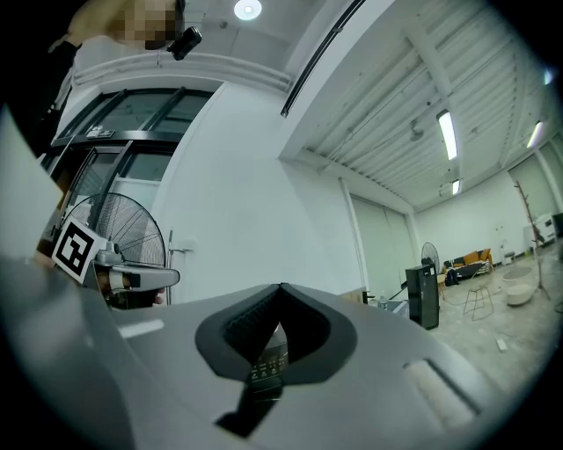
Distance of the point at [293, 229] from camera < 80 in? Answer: yes
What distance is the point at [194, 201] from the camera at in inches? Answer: 40.1 in
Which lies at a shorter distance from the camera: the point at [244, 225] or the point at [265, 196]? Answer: the point at [244, 225]
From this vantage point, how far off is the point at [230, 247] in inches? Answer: 40.3 in
